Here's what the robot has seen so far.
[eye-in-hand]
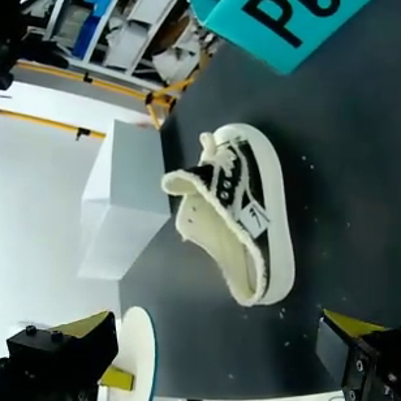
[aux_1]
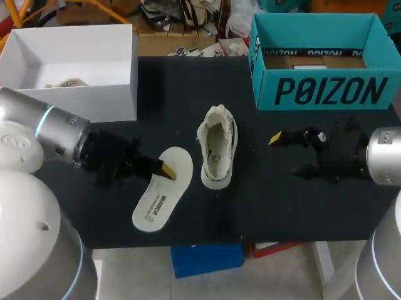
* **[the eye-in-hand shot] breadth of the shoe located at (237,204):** 13.9 centimetres
